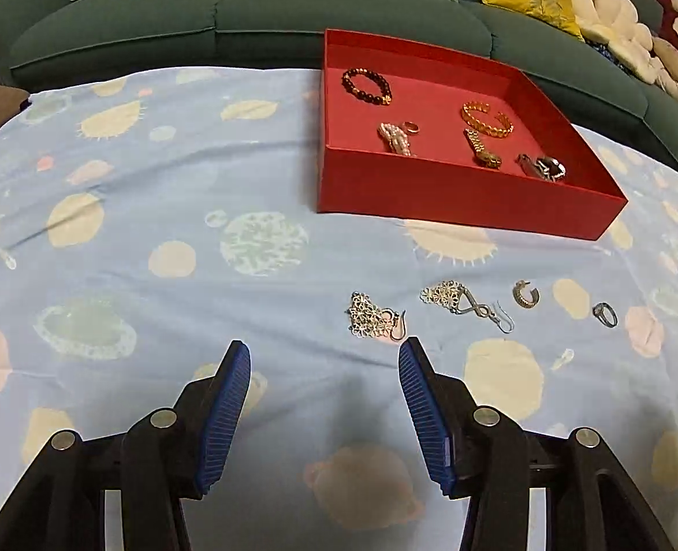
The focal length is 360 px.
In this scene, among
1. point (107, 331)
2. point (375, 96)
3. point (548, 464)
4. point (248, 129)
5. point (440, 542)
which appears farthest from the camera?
point (375, 96)

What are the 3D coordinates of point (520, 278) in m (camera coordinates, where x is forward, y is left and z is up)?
(0.212, -0.118, -0.003)

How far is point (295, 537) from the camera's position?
0.12 metres

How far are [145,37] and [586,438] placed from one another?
3.270ft

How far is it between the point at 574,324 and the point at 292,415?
18.2 cm

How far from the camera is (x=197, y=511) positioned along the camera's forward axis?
11.8cm

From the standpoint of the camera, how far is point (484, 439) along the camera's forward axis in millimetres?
71

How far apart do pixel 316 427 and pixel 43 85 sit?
3.917 ft

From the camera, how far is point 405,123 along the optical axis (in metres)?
0.30

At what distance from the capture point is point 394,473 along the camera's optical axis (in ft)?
0.46

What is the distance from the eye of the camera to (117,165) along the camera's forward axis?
0.745ft

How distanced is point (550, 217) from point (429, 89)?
21.7cm

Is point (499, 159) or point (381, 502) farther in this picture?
point (499, 159)

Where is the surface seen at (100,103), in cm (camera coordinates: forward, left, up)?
(27.6, 24.3, 17.4)

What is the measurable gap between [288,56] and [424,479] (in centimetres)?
87.3

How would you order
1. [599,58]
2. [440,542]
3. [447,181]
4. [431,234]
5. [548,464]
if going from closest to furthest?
[548,464] < [440,542] < [447,181] < [431,234] < [599,58]

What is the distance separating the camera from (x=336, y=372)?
0.538ft

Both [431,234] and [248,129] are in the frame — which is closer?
[431,234]

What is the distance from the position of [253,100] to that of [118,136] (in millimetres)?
128

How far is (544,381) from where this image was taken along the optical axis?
0.561ft

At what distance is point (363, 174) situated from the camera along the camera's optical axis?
0.642 feet

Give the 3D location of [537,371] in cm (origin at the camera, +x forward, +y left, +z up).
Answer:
(17.5, -11.2, -5.5)

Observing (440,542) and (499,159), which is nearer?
(440,542)
